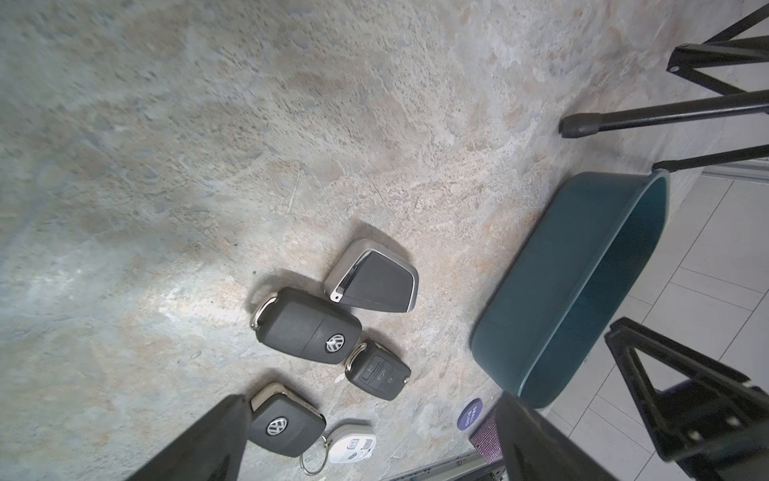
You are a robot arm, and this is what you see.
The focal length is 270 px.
[request] Pulling a blind down over this picture from the top, which disappears first: the car key at 300,324 or the small white remote at 351,439?
[reply] the car key
[request] Is the dark teal storage box at 591,244 closer to the left or right edge of the photo?
[reply] right
[request] If the two objects were actually the same size, which would look smaller in the image, the car key at 300,324 or the small white remote at 351,439?
[reply] the small white remote
[request] In a depth map coloured red for near and blue for far, would the small white remote at 351,439 be redder than the car key at 300,324?
[reply] no
